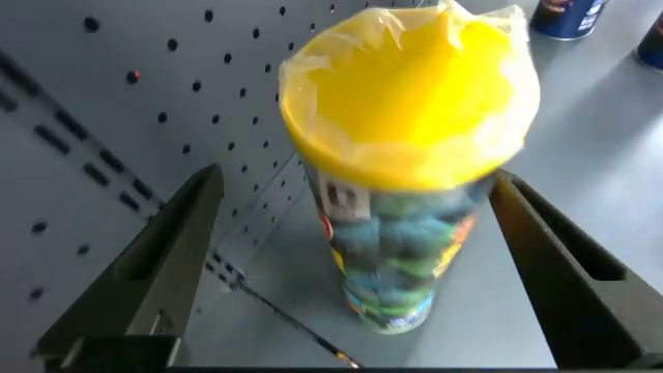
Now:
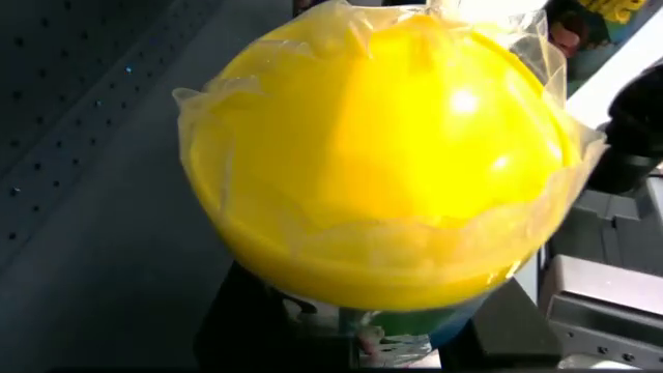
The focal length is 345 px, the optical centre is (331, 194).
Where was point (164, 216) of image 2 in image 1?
hidden
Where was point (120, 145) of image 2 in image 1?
hidden
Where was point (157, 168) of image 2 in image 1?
hidden
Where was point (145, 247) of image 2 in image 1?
hidden
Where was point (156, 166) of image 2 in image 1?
hidden
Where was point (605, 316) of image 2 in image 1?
out of view
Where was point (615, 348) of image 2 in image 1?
out of view
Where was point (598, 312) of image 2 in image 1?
out of view
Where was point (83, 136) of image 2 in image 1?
hidden
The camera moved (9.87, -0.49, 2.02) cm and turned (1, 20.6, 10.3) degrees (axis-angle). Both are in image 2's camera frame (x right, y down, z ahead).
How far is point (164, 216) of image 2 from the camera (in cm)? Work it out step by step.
In image 1: hidden, so can't triangulate
Depth ≈ 28.9 cm
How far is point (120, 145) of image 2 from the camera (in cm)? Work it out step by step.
In image 1: hidden, so can't triangulate
Depth ≈ 32.9 cm
